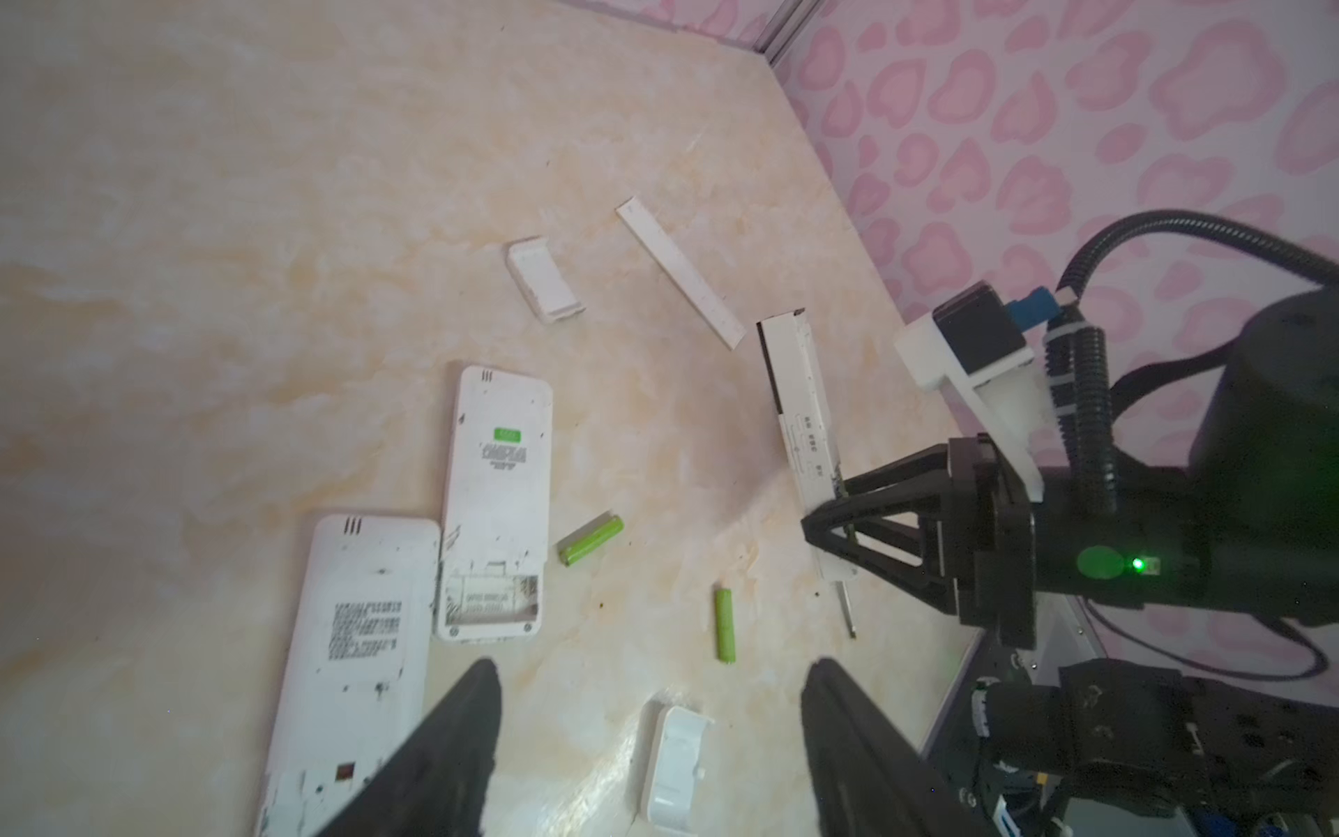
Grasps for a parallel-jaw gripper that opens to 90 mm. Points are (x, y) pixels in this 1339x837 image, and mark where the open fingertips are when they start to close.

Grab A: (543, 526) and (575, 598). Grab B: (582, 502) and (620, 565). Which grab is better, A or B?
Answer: B

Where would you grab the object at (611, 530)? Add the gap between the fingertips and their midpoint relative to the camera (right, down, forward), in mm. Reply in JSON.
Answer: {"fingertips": [[578, 516], [601, 564]], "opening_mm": 31, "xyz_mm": [-38, 71, 289]}

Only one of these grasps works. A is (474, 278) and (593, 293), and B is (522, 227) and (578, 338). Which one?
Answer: B

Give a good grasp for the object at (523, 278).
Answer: [[508, 242], [566, 332]]

